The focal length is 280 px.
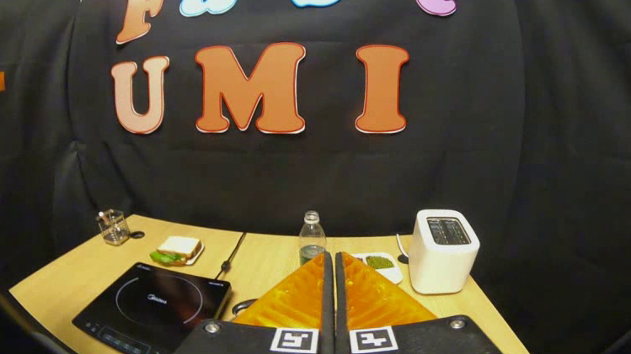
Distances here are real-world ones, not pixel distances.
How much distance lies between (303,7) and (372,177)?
0.591m

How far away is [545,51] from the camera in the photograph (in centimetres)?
50.3

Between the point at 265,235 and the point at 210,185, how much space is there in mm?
239

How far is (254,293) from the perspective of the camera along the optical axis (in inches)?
20.07

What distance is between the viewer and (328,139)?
72.5 centimetres

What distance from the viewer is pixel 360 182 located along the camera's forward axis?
0.759m

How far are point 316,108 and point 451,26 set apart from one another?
0.505 m

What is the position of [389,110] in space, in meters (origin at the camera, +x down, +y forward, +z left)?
(-0.204, 0.690, -0.204)

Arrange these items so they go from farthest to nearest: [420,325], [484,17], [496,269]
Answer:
[496,269]
[484,17]
[420,325]

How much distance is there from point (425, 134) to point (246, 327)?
2.422ft

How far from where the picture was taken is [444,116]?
2.238 feet

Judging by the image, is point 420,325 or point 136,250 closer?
point 420,325

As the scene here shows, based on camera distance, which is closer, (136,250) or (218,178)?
(136,250)

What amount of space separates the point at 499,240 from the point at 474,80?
638mm

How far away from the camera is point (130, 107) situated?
2.256ft

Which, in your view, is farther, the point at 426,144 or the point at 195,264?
the point at 426,144

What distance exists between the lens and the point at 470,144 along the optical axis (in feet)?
2.294

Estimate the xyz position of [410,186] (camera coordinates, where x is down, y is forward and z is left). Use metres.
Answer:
(0.037, 0.754, -0.279)

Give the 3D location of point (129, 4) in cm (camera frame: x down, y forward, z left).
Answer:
(-64.7, 57.2, 69.1)

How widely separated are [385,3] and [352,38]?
6.50 inches

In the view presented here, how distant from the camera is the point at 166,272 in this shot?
1.579ft

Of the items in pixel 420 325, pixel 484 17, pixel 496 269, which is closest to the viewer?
pixel 420 325

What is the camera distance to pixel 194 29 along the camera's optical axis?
627mm
